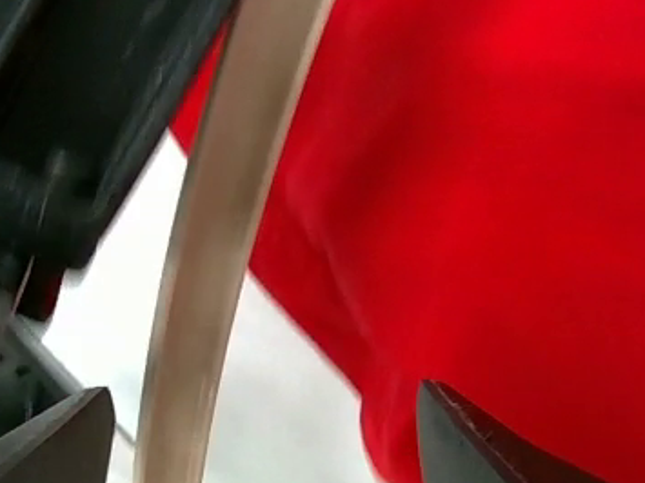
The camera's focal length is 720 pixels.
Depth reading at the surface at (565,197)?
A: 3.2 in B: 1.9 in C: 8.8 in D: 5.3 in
C: 8.8 in
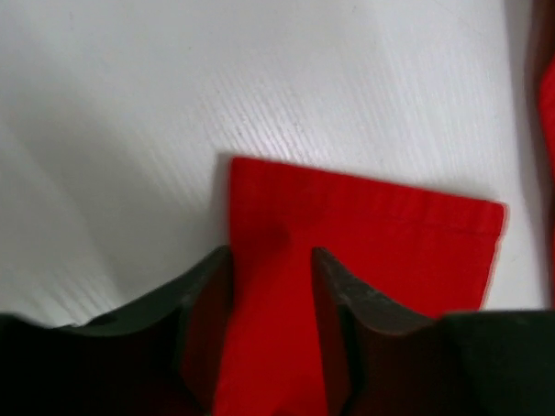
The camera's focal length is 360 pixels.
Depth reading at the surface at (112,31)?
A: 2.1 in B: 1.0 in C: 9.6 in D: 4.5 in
D: 4.5 in
